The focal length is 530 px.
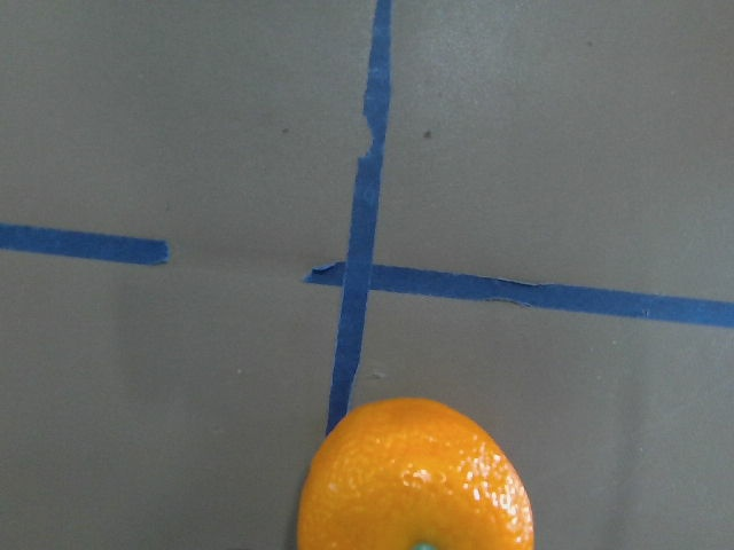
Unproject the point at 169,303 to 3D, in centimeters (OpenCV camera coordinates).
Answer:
(-7.6, 1.1, 20.1)

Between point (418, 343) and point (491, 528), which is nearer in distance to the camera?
point (491, 528)

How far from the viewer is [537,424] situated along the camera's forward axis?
20.5cm

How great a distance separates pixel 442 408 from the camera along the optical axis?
0.589ft

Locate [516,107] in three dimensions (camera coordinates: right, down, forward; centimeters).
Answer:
(5.8, -6.5, 20.8)

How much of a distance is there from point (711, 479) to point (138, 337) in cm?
22.8

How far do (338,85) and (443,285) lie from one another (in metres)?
0.088

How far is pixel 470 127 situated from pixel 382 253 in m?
0.060

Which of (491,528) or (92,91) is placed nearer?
(491,528)

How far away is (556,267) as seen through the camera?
0.207m

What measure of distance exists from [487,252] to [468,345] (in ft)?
0.121

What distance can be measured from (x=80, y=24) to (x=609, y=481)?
0.886ft

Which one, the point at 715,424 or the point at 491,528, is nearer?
the point at 491,528

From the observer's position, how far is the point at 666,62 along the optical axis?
21.1 centimetres

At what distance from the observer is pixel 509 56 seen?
0.685 feet

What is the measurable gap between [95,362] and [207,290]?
49mm

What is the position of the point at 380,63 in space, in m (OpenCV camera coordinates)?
(0.005, -0.082, 0.207)

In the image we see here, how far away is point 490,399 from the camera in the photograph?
8.04 inches

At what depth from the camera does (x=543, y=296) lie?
0.206 metres

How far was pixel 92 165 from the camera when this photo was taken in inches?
7.94

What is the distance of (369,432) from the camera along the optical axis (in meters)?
0.160
